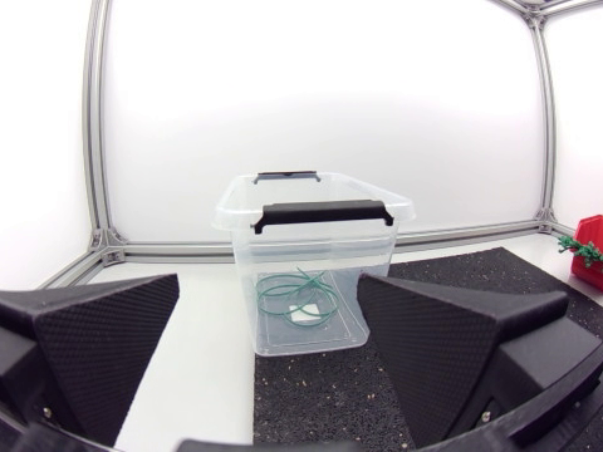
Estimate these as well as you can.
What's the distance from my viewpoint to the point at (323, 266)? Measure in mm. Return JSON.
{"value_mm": 267}
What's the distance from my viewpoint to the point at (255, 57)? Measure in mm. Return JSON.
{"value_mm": 532}
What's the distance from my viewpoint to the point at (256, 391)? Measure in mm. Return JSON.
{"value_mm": 250}
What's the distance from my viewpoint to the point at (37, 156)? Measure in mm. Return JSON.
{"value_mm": 326}
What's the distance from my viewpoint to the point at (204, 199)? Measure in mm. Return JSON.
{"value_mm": 603}
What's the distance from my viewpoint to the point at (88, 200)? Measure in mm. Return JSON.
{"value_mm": 514}
